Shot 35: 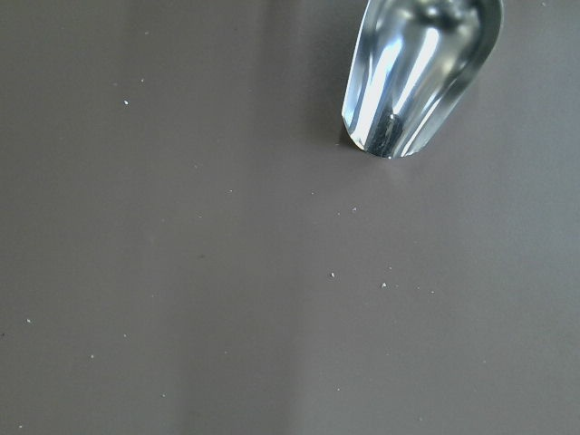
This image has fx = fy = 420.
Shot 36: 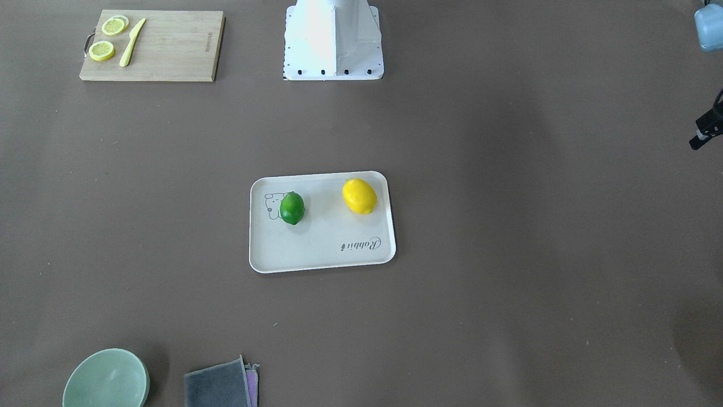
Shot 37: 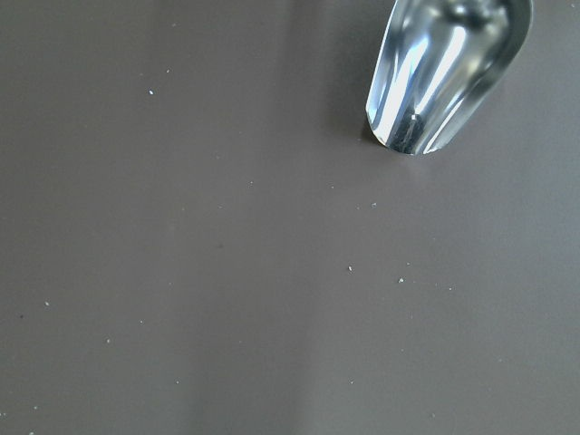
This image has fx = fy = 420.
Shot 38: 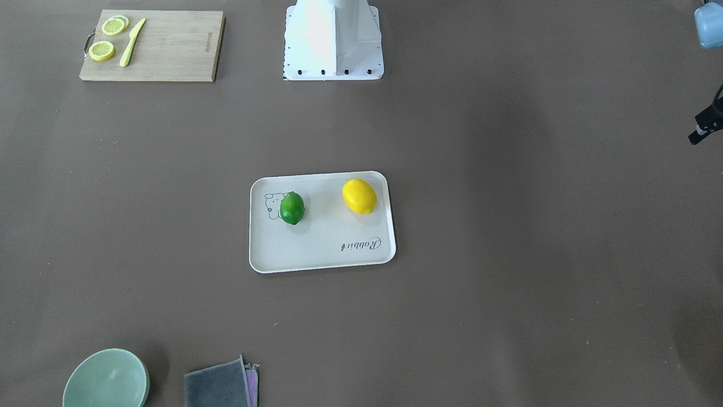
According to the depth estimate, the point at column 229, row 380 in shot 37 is 0.33 m from the camera.
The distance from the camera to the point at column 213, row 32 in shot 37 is 0.36 m.
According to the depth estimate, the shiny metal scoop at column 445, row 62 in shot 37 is 0.32 m from the camera.
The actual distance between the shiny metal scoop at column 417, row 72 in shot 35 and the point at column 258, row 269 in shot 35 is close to 0.19 m.
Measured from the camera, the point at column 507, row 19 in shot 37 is 0.31 m away.
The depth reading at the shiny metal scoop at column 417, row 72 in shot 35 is 0.32 m.
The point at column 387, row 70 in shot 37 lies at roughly 0.32 m from the camera.
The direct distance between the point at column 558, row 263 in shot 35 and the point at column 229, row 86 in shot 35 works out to 0.29 m.
